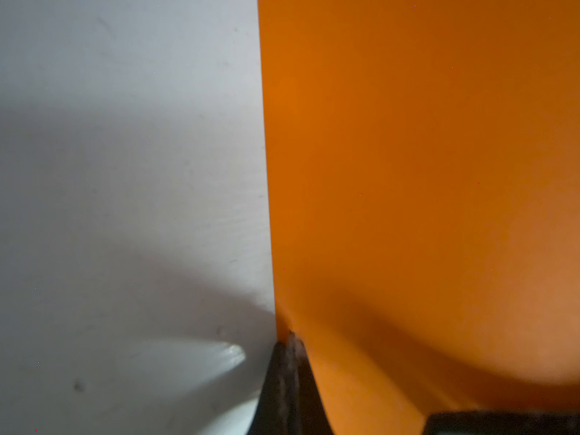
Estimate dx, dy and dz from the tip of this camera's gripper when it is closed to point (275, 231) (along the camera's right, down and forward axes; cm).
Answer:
(-0.4, -4.4, -0.9)

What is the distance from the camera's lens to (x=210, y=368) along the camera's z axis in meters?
0.081

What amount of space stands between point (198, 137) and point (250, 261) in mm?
41

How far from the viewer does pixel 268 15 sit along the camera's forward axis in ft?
0.243

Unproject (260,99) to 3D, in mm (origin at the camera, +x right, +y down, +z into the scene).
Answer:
(-10, -36, 78)

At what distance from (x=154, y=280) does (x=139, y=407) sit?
35 mm

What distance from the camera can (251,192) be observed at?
0.267 feet

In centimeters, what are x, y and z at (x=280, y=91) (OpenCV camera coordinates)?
(-0.3, -3.8, 7.7)

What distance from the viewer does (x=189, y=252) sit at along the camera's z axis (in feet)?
0.242

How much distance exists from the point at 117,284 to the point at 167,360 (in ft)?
0.087

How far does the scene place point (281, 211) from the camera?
86 millimetres

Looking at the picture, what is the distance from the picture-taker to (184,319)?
75 mm

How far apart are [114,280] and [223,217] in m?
0.033

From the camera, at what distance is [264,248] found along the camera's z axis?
8.7 centimetres

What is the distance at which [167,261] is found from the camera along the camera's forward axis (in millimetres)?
71

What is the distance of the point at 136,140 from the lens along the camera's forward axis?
63 millimetres

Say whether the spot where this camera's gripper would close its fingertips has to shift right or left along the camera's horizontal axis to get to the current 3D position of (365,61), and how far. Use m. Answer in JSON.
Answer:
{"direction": "right", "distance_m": 0.022}

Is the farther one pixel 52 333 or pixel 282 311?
pixel 282 311

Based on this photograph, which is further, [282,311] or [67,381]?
[282,311]

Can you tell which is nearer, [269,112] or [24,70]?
[24,70]

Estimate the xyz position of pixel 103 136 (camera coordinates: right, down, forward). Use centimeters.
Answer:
(-4.6, -1.9, 5.9)

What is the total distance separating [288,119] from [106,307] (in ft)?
0.237

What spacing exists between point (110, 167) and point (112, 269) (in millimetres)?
25

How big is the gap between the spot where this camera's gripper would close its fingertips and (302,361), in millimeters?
17
